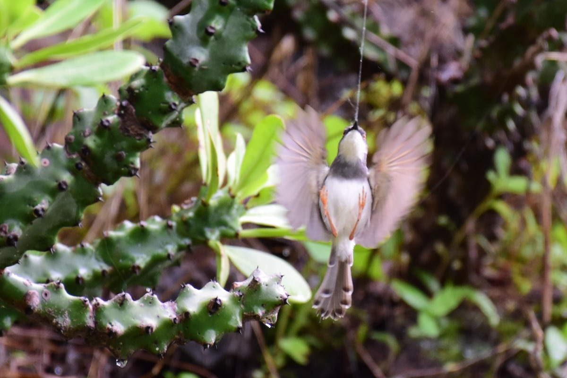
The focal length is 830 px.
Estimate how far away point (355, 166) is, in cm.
38.7
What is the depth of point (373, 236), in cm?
43.1
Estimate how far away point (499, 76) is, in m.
0.638
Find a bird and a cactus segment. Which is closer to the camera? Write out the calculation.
Bird: at (349, 191), depth ≈ 39.3 cm
Cactus segment: at (132, 249), depth ≈ 43.4 cm
Depths: 39.3 < 43.4
Closer: bird
